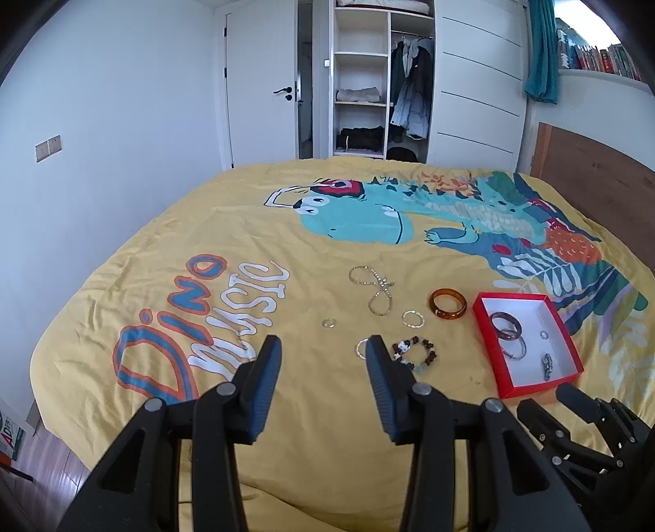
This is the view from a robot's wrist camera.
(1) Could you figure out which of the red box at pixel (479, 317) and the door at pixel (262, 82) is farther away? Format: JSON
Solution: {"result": "door"}
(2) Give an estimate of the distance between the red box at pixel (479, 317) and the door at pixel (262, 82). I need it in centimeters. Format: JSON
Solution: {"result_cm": 215.3}
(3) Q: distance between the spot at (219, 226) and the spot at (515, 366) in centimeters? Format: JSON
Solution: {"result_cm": 77.4}
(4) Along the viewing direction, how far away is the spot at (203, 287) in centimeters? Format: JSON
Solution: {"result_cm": 46.2}
